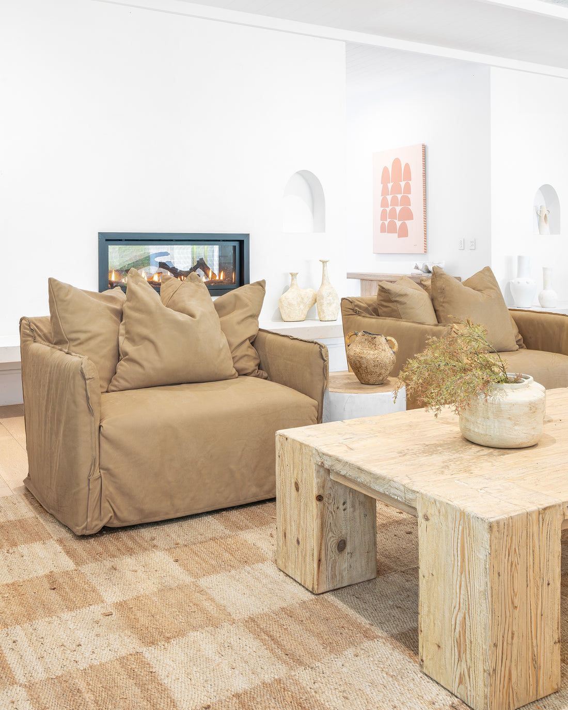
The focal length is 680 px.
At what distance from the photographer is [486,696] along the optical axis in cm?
142

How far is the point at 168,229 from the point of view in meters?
5.00

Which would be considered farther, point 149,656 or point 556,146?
point 556,146

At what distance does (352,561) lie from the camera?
6.64 ft

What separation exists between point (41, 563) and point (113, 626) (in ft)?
1.65

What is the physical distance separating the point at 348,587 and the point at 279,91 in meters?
4.31

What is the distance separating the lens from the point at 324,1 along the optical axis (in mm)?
4926

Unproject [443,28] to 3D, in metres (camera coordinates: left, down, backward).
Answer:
(-1.31, -2.67, -5.59)

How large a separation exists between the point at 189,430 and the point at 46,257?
260 cm

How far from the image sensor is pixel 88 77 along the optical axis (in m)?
4.62

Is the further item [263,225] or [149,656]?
[263,225]

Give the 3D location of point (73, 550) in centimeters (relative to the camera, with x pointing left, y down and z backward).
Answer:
(71, 66, -229)

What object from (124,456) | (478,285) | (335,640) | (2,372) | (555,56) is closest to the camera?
(335,640)

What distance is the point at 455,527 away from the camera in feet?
4.75

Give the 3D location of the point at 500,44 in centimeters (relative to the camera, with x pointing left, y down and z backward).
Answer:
(-191, -274, -604)

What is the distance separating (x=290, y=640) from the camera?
1.74m

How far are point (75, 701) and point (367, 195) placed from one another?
7.07 m

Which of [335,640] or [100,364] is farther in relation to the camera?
[100,364]

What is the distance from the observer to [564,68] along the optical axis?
6902 mm

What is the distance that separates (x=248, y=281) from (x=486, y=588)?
4177 millimetres

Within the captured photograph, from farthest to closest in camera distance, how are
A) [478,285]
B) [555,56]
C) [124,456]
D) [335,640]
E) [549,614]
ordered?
[555,56]
[478,285]
[124,456]
[335,640]
[549,614]

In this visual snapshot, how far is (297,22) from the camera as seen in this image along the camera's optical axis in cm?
532

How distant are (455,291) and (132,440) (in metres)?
2.06
